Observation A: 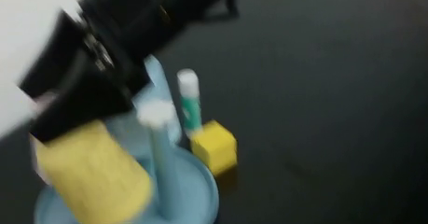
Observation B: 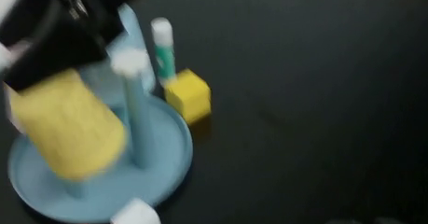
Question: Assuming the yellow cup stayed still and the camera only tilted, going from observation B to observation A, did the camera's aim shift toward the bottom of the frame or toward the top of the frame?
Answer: Toward the top of the frame.

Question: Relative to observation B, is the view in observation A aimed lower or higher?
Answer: Higher.

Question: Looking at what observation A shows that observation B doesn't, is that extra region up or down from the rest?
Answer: Up.

